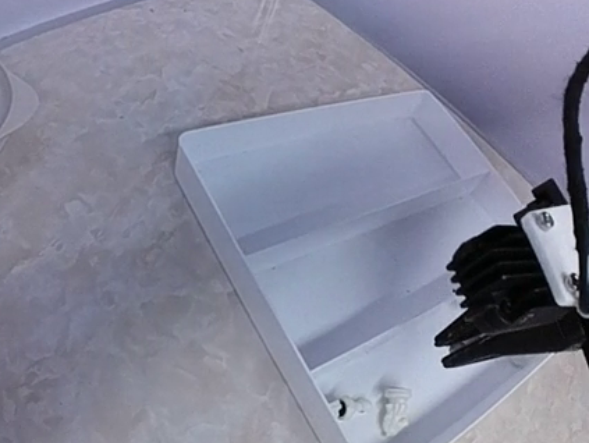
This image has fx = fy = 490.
### Between pixel (190,439) and pixel (547,379), what's closest to the camera?
Pixel (190,439)

### I'd like the distance from the camera to pixel (50,421). A rough figure will do.
234 millimeters

### Tell me how far into the scene pixel (486,49) sits, measured from the camera. A rough figure will do.
535 millimeters

### How far away from the viewer does pixel (166,438) sit? A rough figure will do.
251 millimeters

### Pixel (486,282) and pixel (529,336): which of them is farther from the lens?
Pixel (529,336)

### What is the distance between pixel (486,49) and pixel (486,282), measured point to point? A rough figure will do.
466 millimeters

### dist pixel (547,379) to pixel (529,336)? A rough figure will do.
189 millimeters

### Judging from the image, how far is pixel (50,421) from pixel (166,438)? A rough figure will do.
67 millimeters

